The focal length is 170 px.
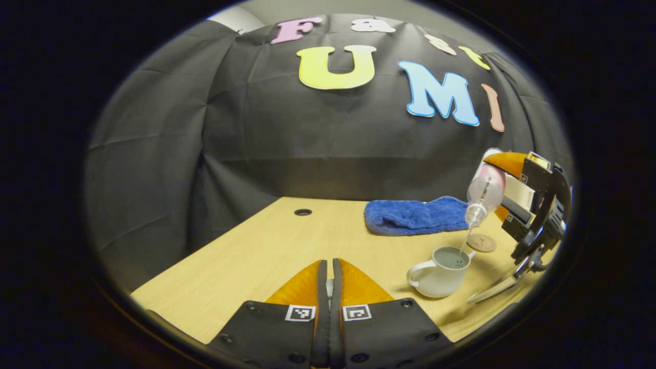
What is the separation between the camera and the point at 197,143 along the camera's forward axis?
535 millimetres

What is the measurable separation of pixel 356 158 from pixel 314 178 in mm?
180

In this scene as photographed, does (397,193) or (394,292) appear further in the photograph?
(397,193)

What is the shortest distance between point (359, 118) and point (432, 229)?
480mm

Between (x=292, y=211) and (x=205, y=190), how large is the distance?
484 millimetres

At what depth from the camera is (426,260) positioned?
252 millimetres

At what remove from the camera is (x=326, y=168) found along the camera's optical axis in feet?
1.993

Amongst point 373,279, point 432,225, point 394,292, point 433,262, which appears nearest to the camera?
point 433,262

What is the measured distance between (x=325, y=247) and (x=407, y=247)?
0.587 feet

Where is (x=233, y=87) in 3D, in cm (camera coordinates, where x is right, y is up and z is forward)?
(-42.3, 51.0, 51.0)

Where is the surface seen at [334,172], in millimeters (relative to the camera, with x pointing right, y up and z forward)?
(24, 67, 610)

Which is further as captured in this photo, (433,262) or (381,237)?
(381,237)

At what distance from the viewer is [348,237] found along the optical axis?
372mm

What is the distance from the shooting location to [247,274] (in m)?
0.215

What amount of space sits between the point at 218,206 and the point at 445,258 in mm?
854

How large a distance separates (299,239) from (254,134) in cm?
49.0

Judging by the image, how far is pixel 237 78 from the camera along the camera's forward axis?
0.498 metres

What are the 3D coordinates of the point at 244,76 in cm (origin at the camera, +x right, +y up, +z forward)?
(-37.4, 56.8, 49.8)

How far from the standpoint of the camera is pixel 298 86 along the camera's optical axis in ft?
1.695

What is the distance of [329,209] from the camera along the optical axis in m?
0.555

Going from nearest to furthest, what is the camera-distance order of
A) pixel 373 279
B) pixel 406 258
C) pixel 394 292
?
pixel 394 292
pixel 373 279
pixel 406 258

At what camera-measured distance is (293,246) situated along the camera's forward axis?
0.322 meters

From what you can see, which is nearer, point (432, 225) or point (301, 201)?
point (432, 225)
